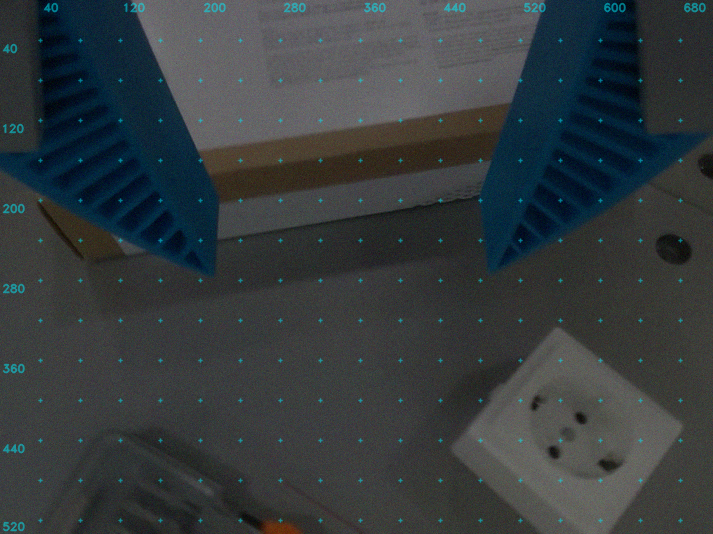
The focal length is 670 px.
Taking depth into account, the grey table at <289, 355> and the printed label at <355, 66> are 5.6 inches apart.
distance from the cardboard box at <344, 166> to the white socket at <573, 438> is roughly 6.0 inches
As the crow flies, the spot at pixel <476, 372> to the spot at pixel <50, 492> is 7.8 inches.
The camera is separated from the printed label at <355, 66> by 12.6 inches.
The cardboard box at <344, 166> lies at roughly 12.2 inches from the camera.
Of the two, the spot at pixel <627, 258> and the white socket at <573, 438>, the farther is the spot at pixel <627, 258>.
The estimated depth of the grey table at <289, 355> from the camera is 12.8 inches.
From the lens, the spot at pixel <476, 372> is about 12.6 inches away.
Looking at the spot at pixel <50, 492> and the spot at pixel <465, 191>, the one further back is the spot at pixel <465, 191>.
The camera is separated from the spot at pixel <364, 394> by 12.5 inches.
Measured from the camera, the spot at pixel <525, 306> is 13.2 inches away.
